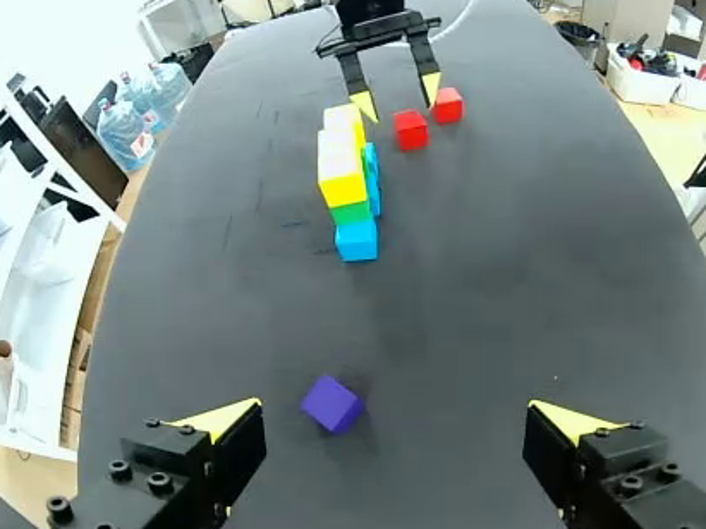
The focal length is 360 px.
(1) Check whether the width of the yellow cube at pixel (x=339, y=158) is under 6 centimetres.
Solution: yep
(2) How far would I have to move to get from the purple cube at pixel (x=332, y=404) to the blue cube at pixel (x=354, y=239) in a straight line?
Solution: approx. 13.4 centimetres
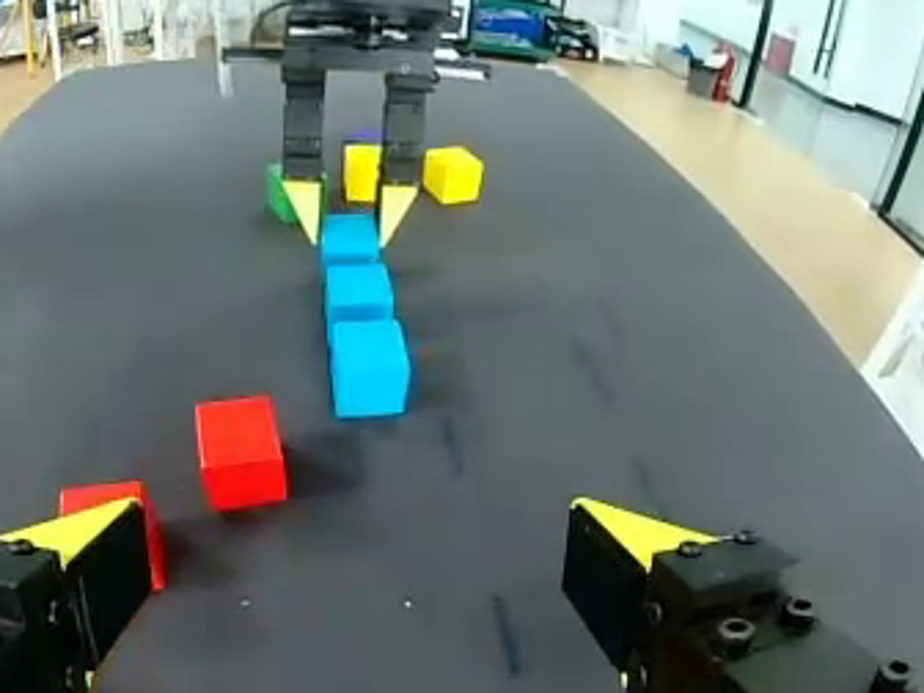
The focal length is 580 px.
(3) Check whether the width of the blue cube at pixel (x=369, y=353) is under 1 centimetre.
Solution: nope
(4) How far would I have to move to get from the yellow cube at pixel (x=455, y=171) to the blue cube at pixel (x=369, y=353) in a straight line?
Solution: approx. 20.0 centimetres
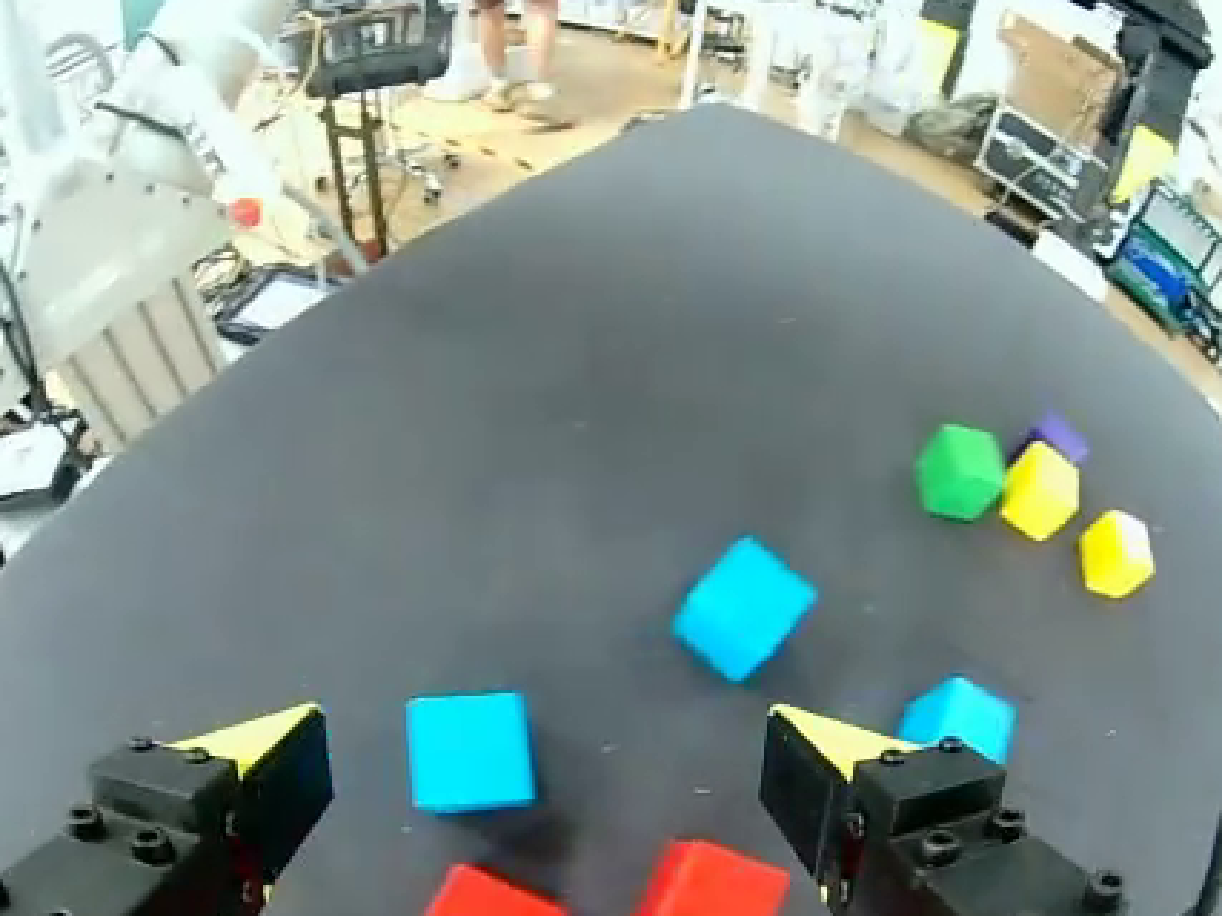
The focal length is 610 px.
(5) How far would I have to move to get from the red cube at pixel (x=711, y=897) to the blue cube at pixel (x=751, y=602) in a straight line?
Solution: approx. 8.8 centimetres
